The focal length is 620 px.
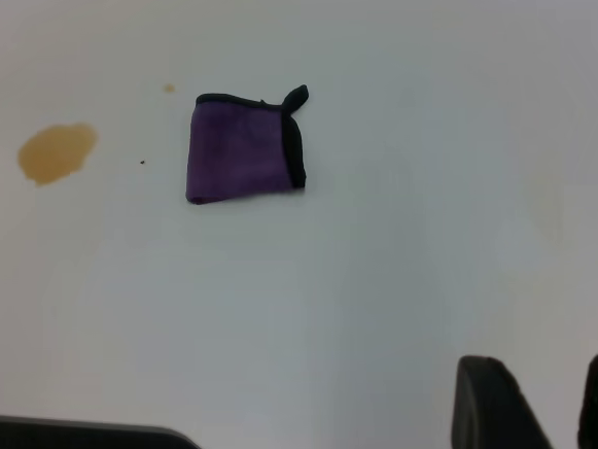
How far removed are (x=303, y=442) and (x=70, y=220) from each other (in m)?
0.28

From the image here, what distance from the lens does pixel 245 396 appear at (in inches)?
18.53

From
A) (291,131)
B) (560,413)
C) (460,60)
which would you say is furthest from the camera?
(460,60)

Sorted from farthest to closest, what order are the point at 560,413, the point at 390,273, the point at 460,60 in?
the point at 460,60, the point at 390,273, the point at 560,413

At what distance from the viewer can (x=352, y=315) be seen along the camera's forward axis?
0.50 m

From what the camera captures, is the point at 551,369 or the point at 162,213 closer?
the point at 551,369

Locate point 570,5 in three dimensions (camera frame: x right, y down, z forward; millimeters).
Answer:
(300, -242, 702)

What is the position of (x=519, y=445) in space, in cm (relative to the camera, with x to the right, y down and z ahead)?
(3.1, 3.1, 9.0)

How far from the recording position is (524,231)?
1.792ft

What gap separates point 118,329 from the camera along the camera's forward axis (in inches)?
19.64

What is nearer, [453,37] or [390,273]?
[390,273]

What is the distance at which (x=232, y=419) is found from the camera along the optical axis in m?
0.46

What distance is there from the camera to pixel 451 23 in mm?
685

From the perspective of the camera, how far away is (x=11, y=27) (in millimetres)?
676

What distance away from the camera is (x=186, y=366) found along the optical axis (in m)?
0.48

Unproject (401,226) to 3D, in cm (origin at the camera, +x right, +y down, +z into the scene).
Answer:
(9.0, 0.1, 54.9)

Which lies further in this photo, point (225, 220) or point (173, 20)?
point (173, 20)

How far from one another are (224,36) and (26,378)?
39.3 centimetres

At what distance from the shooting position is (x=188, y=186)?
0.56 meters

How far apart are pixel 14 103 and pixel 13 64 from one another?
5.4cm

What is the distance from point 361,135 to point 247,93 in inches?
4.88

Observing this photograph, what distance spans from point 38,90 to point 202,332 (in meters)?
0.32

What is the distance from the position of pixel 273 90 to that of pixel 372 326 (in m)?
0.27
